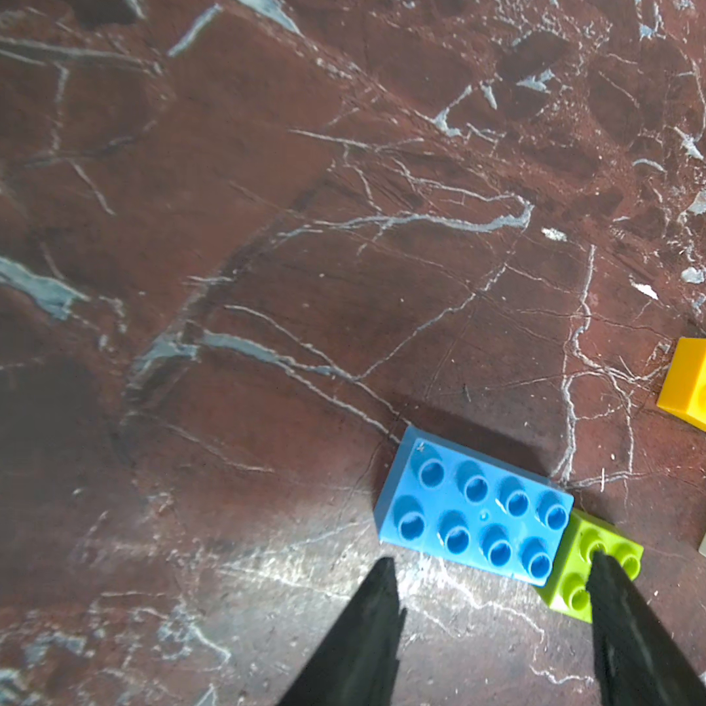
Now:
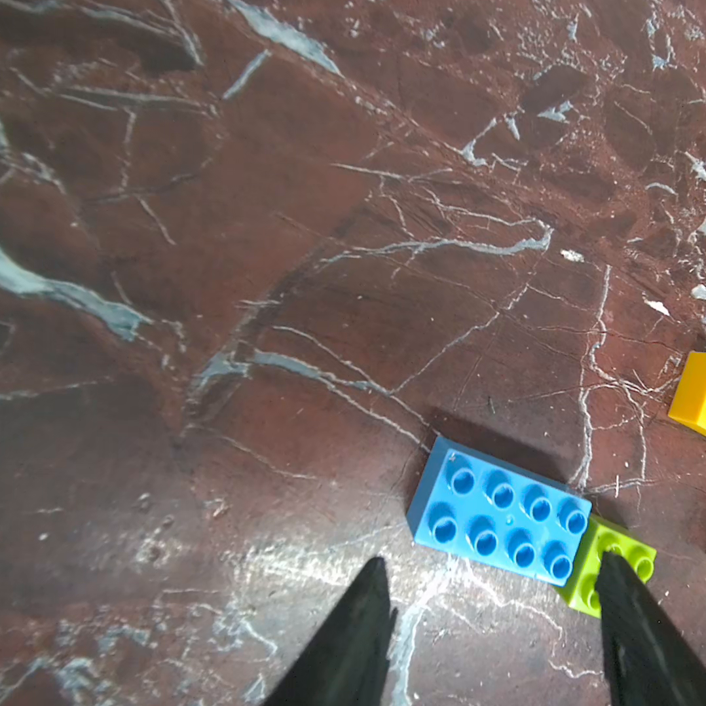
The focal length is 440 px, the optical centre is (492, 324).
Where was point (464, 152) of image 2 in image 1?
[437, 121]
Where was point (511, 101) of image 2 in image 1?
[488, 68]
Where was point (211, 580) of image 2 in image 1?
[156, 582]
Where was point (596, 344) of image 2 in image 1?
[580, 329]
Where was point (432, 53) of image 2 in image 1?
[401, 14]
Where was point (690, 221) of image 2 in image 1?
[680, 200]
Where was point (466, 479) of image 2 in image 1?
[435, 470]
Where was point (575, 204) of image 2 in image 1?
[557, 179]
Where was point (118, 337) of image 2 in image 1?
[49, 315]
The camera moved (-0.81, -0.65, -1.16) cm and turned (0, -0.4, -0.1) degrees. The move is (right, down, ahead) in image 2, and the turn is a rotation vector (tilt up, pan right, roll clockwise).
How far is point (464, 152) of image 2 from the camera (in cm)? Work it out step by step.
Match in image 1: (437, 121)
Lens distortion: small, but non-square pixels can throw off triangulation
Depth by eye ≈ 17.4 cm
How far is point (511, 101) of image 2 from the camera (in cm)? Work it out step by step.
Match in image 1: (488, 68)
Lens distortion: small, but non-square pixels can throw off triangulation
Depth by eye ≈ 18.1 cm
